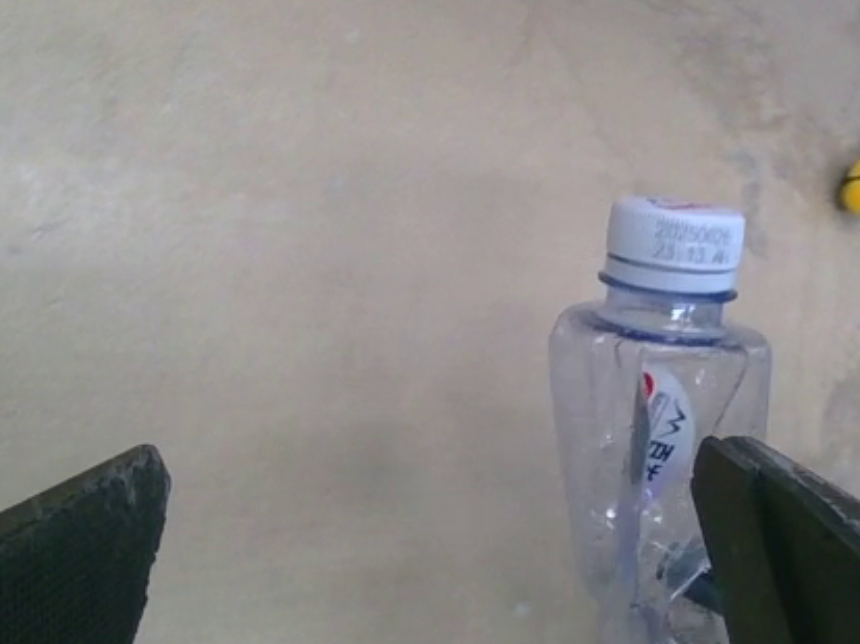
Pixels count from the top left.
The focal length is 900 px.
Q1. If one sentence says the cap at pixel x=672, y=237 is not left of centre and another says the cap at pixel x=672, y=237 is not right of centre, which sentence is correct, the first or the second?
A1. The first.

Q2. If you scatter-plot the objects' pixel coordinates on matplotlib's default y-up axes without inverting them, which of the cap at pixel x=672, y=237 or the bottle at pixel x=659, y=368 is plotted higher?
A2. The bottle.

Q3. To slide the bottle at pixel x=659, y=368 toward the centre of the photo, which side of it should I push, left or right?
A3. Right.

